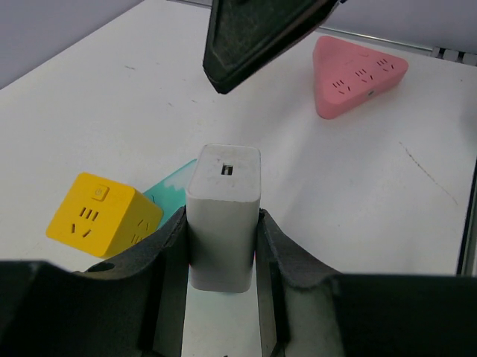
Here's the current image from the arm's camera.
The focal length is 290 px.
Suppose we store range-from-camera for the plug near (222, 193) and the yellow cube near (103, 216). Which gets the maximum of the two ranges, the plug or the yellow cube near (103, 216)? the yellow cube
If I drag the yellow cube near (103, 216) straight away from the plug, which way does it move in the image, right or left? left
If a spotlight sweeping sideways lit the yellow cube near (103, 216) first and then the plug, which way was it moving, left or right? right
